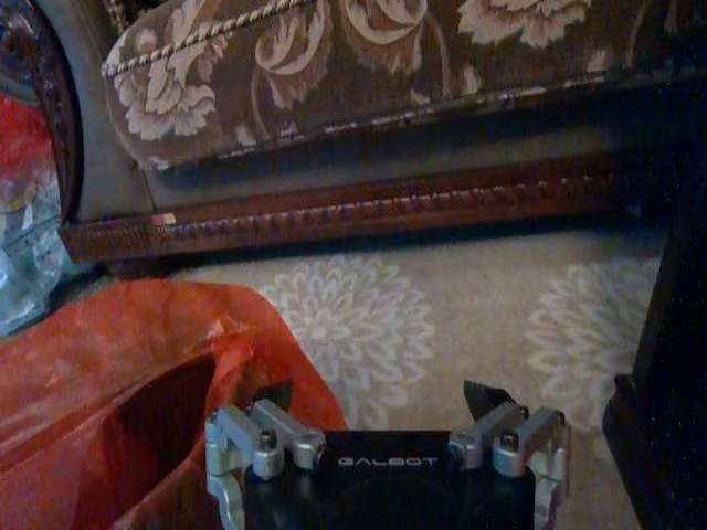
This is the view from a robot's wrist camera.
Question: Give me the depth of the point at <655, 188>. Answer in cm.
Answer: It's 66.4 centimetres away.

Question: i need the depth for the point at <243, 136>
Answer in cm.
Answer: The camera is 64.9 centimetres from the point at <243, 136>.

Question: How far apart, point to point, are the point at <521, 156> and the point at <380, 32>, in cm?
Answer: I'd say 32.6 centimetres.

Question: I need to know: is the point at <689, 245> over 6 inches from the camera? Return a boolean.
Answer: true

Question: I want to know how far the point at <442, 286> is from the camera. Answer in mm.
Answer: I'd estimate 756 millimetres.

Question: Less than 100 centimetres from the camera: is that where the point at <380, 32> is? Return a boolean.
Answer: true

